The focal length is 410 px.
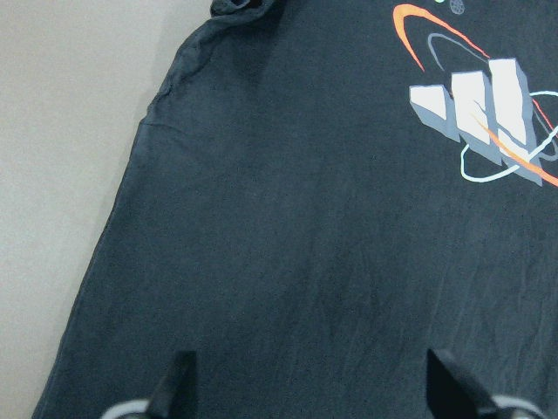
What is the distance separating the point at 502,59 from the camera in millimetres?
339

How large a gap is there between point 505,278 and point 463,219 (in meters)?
0.059

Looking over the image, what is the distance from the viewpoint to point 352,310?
26.6 centimetres

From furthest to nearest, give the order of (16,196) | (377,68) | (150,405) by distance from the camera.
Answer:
(377,68) > (16,196) > (150,405)

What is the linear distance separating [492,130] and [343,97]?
13.5 centimetres

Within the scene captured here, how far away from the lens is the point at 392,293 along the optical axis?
0.914ft

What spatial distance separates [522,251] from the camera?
32.3 cm

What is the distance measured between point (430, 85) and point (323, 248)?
155mm

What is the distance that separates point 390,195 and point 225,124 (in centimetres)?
12.5

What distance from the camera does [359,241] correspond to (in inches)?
10.80

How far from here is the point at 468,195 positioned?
1.021 ft

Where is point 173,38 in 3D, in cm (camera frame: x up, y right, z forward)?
(10.6, -6.5, 24.9)

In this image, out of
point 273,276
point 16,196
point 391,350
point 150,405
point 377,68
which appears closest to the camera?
point 150,405

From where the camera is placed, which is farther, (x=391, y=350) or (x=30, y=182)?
(x=391, y=350)

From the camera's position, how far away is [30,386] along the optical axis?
0.204m

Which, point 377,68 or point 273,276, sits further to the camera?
point 377,68

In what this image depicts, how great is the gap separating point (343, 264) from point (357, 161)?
72 millimetres

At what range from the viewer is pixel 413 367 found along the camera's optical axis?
0.278 metres

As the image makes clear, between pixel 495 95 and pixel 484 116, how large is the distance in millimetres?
24

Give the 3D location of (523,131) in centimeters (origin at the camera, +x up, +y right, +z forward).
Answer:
(6.7, 20.4, 33.7)

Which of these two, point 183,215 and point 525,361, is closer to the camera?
point 183,215

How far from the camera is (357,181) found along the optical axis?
279 mm

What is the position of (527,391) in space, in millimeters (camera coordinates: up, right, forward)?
(-138, 191, 310)
